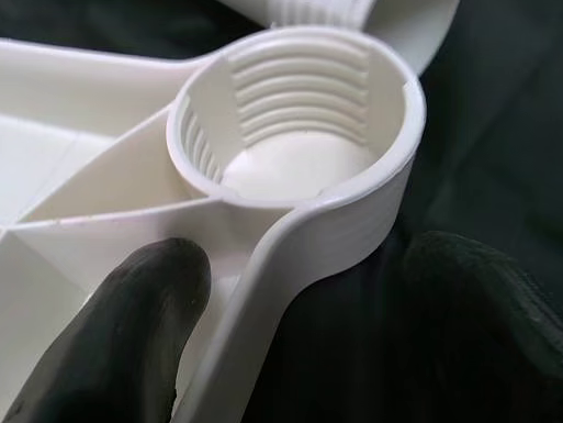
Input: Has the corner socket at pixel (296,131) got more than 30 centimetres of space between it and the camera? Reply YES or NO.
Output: NO
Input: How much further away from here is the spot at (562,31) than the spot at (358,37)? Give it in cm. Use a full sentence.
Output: The depth of the spot at (562,31) minus the depth of the spot at (358,37) comes out to 4.1 centimetres.
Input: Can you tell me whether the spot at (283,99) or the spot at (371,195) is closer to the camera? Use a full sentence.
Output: Comparing the spot at (283,99) with the spot at (371,195), the nearer to the camera is the spot at (371,195).
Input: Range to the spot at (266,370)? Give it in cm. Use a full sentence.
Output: The range from the camera to the spot at (266,370) is 10.4 centimetres.
